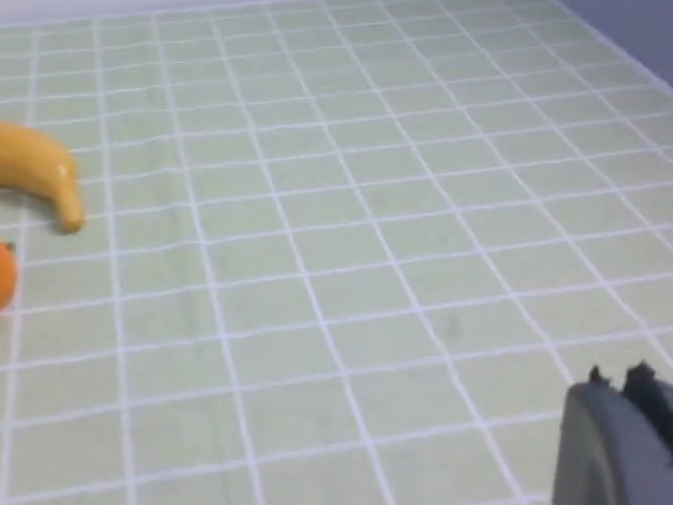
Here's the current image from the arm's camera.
Q: the depth at the spot at (175, 267)? In m, please.
A: ~0.466 m
Q: the spot at (488, 138) further from lens than the spot at (608, 366)
A: Yep
Q: Give me the depth of the spot at (162, 64). In m, please.
A: ~0.657 m
Q: What's the distance from my viewpoint to the spot at (150, 255)? In m, please.
A: ~0.474 m
Q: Measure the spot at (488, 138) to the spot at (48, 187), straight line. In m, please.
A: ~0.268 m
Q: What distance is the spot at (48, 187) from the camera at? In m, please.
A: ~0.502 m
